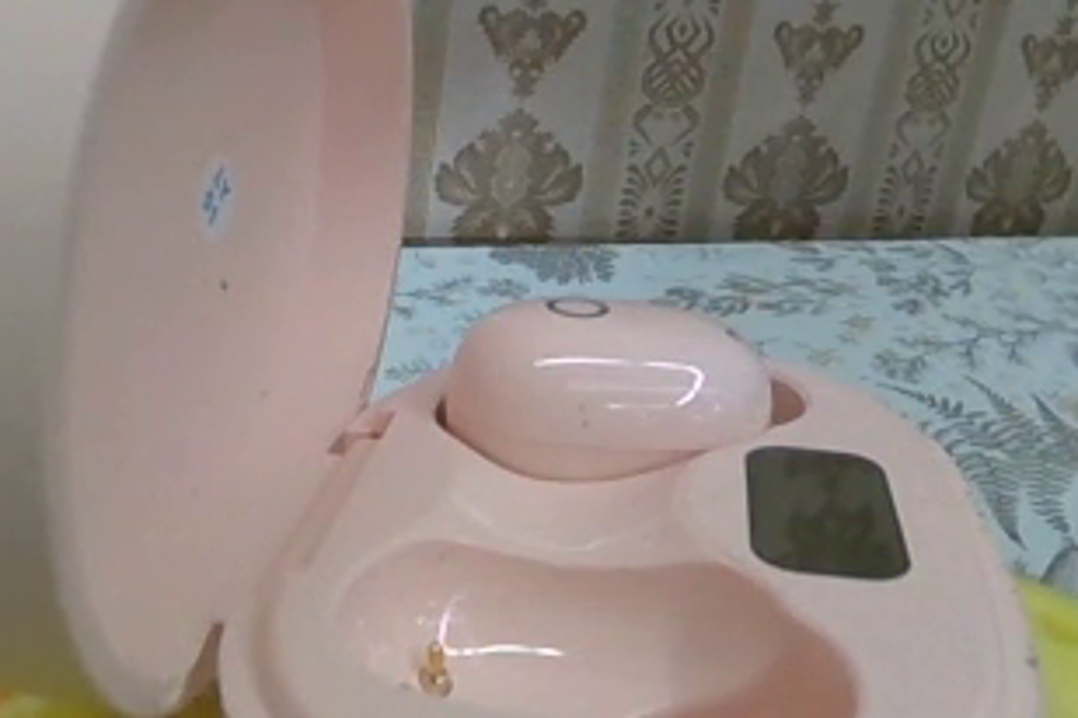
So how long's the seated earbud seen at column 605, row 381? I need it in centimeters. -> Around 2.1 centimeters, longest side.
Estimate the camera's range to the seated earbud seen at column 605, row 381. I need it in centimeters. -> Looks like 8.1 centimeters.
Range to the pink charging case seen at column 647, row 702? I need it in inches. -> It's 2.6 inches away.
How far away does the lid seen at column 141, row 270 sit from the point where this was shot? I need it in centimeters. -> 6.9 centimeters.
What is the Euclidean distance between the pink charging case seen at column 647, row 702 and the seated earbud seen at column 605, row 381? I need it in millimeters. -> The distance is about 21 millimeters.
